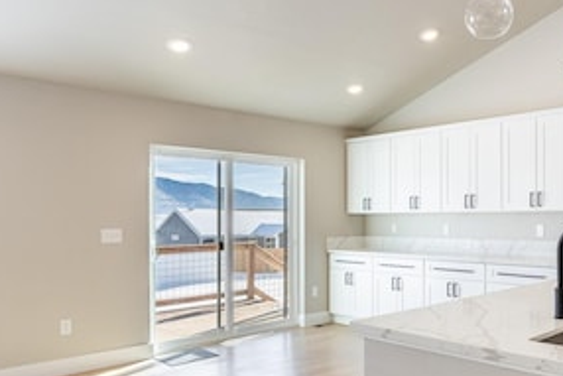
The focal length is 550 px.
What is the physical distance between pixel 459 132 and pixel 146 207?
3.15 meters

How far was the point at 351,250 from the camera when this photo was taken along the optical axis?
257 inches

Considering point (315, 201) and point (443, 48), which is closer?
point (443, 48)

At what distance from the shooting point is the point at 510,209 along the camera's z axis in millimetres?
4969

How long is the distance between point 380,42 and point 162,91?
81.0 inches

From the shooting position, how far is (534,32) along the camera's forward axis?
5.17 m

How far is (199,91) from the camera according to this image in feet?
18.0

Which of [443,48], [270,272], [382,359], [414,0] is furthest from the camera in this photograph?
[270,272]

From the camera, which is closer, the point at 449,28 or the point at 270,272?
the point at 449,28

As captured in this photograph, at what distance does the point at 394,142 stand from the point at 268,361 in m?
2.80

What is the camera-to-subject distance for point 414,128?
621 cm

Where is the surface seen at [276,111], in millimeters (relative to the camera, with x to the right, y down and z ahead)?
(-2, -827, 6166)

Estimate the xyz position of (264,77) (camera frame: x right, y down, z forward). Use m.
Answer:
(-0.11, -1.02, 5.33)

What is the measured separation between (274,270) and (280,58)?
254 cm

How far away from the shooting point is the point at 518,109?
5.27 m

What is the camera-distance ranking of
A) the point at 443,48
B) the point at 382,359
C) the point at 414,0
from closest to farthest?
1. the point at 382,359
2. the point at 414,0
3. the point at 443,48

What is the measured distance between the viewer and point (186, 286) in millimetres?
5796

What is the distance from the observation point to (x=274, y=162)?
6.40 m

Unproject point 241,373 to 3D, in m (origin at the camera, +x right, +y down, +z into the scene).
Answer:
(-0.30, 1.54, 4.67)

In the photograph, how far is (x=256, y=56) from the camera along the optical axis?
193 inches

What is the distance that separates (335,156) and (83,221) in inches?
116

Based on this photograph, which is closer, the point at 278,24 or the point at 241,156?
the point at 278,24

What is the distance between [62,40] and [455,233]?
4.09 m
